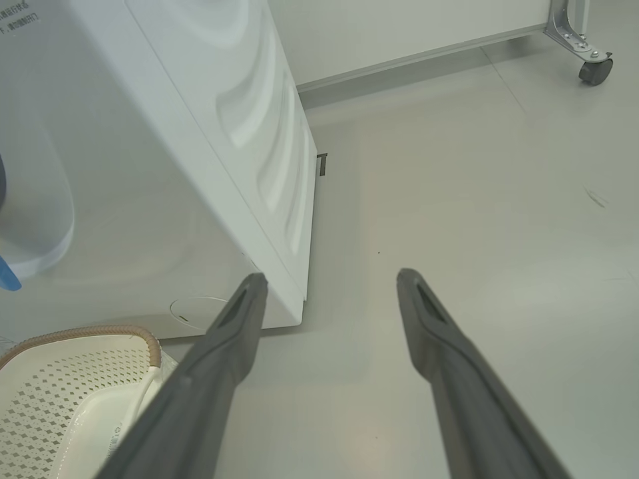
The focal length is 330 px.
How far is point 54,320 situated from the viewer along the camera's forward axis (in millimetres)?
484

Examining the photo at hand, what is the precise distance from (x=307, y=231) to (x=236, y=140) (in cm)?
22.9

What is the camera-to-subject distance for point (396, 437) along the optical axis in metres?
0.373

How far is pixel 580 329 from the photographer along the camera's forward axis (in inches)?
15.02

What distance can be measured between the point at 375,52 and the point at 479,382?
2.651 feet

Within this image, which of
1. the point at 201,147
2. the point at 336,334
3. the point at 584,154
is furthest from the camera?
the point at 584,154

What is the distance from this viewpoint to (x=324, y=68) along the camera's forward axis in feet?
2.463

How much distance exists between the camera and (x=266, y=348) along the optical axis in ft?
1.623

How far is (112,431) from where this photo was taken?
1.566 feet

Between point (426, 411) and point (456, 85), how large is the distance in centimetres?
70.2

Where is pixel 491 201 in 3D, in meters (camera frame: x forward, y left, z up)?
(0.532, -0.286, 0.062)

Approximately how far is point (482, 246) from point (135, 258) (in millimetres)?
461

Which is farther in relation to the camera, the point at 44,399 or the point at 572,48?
the point at 572,48

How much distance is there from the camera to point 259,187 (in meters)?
0.386

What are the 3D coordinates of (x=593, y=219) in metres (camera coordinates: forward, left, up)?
(0.462, -0.405, 0.030)

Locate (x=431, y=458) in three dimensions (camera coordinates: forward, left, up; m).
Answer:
(0.350, -0.122, -0.239)

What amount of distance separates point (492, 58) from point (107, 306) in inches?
37.11

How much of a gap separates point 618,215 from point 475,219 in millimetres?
197

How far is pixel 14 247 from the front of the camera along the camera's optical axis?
0.379 metres

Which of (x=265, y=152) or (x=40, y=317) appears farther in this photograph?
(x=40, y=317)

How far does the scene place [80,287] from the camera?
15.84 inches

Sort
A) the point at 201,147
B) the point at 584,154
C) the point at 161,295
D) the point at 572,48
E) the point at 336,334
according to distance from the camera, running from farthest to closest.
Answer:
the point at 572,48, the point at 584,154, the point at 336,334, the point at 161,295, the point at 201,147

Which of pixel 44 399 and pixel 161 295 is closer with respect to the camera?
pixel 161 295
